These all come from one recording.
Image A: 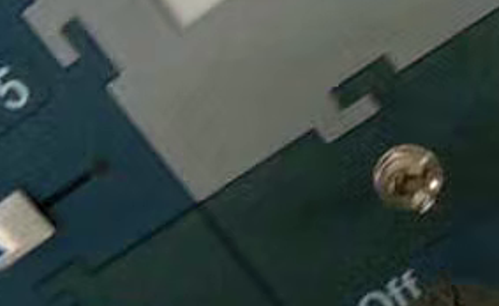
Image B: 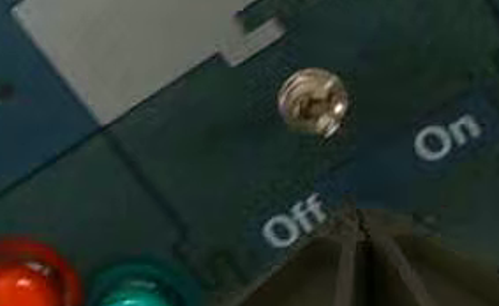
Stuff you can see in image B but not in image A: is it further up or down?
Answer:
down
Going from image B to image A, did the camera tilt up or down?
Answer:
up
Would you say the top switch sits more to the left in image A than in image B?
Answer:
no
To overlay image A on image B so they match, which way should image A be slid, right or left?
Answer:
left
